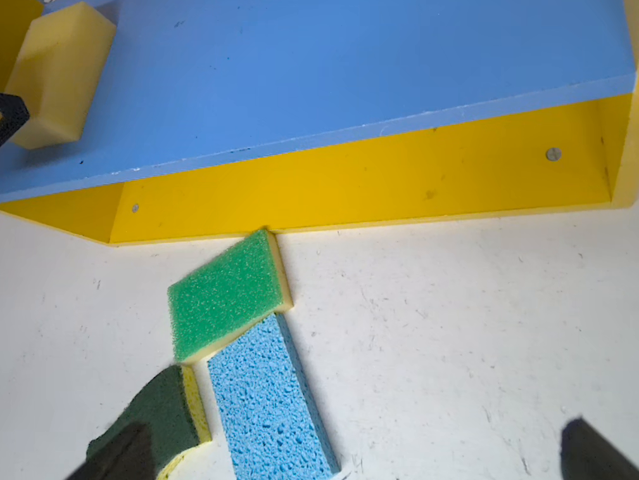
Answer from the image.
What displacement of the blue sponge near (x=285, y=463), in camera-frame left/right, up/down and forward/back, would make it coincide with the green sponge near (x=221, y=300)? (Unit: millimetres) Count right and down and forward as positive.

(-66, -94, +66)

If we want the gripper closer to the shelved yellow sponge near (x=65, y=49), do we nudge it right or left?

left

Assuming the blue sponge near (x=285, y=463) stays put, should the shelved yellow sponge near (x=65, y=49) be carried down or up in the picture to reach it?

down

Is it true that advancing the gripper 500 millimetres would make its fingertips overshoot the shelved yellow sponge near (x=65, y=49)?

Yes.

